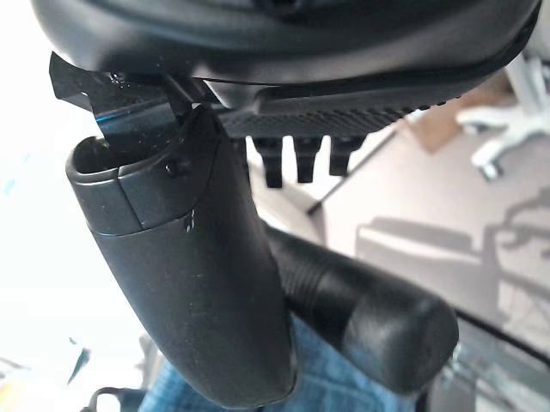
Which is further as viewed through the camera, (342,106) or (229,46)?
(342,106)

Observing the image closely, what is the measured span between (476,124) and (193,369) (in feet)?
3.656

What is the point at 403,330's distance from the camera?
11.0 cm

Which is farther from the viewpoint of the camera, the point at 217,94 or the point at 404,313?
the point at 404,313

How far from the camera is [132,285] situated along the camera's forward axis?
6.7cm

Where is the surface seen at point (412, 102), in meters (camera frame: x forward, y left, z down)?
(0.064, -0.034, -0.027)

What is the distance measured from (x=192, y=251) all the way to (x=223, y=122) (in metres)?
0.042

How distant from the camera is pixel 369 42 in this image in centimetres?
4.7

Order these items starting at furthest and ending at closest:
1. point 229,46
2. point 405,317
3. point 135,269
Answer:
point 405,317, point 135,269, point 229,46

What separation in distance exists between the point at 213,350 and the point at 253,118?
0.071m

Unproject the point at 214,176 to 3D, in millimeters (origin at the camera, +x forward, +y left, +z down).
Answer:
(64, 15, -10)

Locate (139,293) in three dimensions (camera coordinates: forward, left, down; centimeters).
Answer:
(6.8, 3.5, 2.1)

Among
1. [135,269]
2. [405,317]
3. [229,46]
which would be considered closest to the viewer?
[229,46]

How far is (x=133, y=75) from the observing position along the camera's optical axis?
0.053 m

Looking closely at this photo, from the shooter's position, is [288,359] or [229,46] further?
[288,359]

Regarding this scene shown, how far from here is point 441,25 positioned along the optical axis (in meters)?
0.047

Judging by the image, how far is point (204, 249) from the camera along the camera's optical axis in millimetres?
65

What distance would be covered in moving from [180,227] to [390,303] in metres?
0.098

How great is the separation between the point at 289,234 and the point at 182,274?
74mm

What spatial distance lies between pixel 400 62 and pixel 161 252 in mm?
67

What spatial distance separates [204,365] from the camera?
0.251 ft

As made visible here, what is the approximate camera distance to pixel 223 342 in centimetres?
7.5

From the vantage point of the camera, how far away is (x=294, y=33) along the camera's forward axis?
4.4 cm
